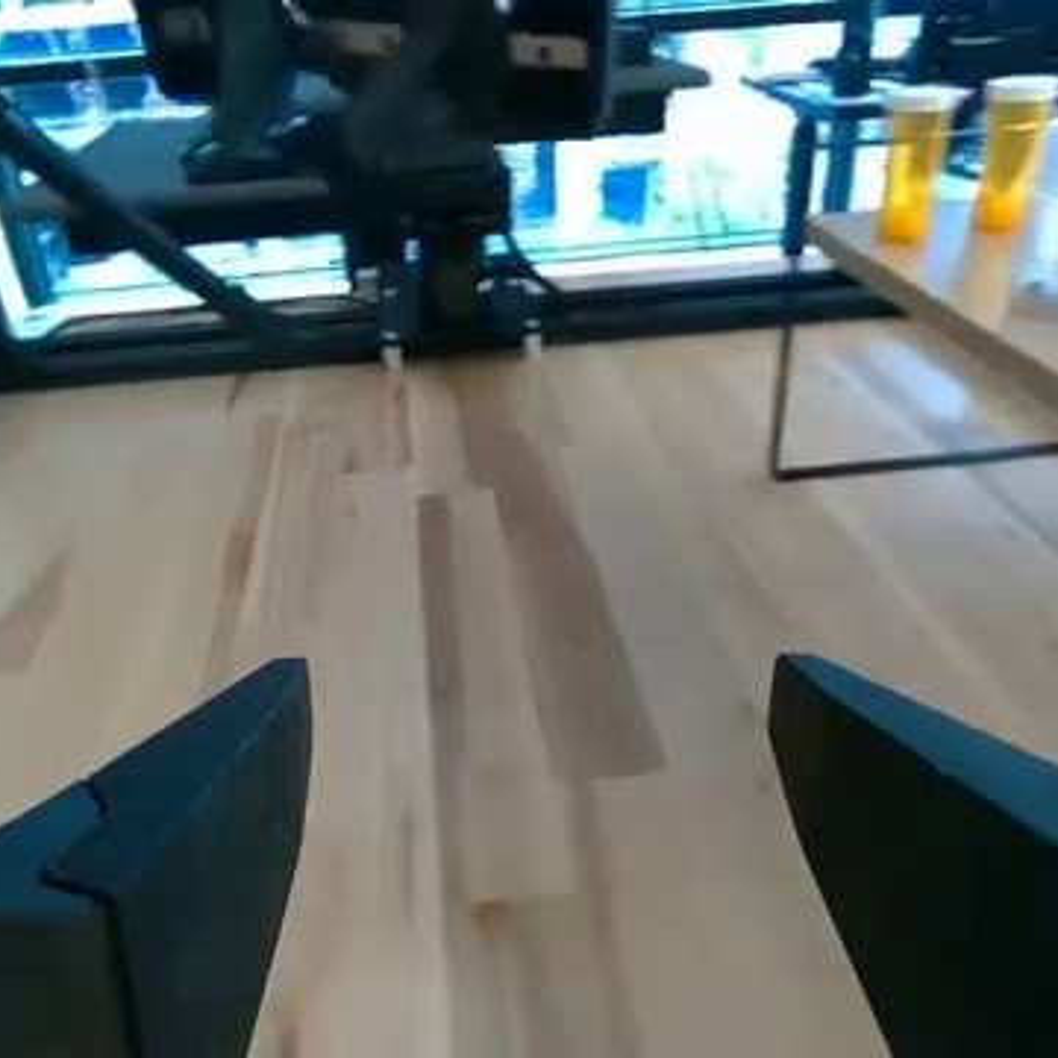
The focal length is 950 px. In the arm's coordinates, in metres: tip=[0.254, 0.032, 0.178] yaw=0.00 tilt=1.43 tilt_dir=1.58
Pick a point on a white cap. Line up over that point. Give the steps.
White cap: pixel (1030, 86)
Going straight down, the gripper lands: below the image
Gap right in the image ≈ 0.229 m
Gap up in the image ≈ 0.350 m
Image right, in the arm's axes = (cos(yaw), sin(yaw)) = (cos(0.00), sin(0.00)) = (1.000, 0.000)
Image up, in the arm's axes = (-sin(yaw), cos(yaw)) = (0.000, 1.000)
Move = gap right · image right + gap up · image up = 0.229 · (1.000, 0.000) + 0.350 · (0.000, 1.000) = (0.229, 0.350) m
Target = tip + move = (0.254, 0.032) + (0.229, 0.350) = (0.483, 0.382) m
Distance to move = √(0.229² + 0.350²) = 0.418 m
Already lined up (within 0.02 m)? 0.418 ≥ 0.02, so no
